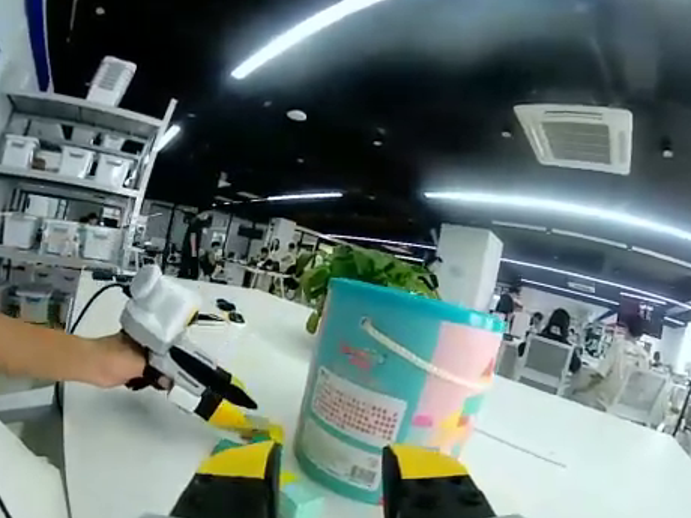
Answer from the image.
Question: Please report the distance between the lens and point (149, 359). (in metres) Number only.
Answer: 0.26

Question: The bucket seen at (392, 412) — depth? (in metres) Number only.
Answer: 0.24

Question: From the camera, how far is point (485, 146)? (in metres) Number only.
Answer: 3.03

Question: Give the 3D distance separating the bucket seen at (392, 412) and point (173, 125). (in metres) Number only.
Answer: 5.07

